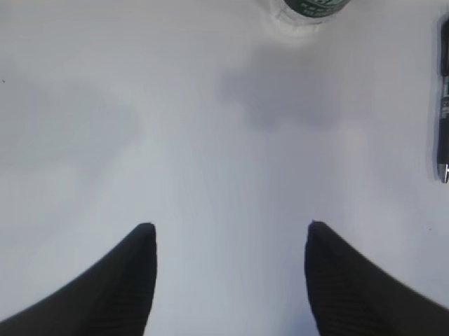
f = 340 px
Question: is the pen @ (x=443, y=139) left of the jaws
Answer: no

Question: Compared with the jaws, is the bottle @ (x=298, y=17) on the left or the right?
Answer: right

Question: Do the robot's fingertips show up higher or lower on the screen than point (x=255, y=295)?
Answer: higher

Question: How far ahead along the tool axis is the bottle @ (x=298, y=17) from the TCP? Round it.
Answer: roughly 7 in

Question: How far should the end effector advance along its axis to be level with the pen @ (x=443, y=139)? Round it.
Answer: roughly 6 in

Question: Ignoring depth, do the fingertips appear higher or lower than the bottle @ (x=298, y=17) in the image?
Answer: lower

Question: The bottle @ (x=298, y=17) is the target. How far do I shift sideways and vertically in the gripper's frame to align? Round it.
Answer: right 2 in, then up 3 in

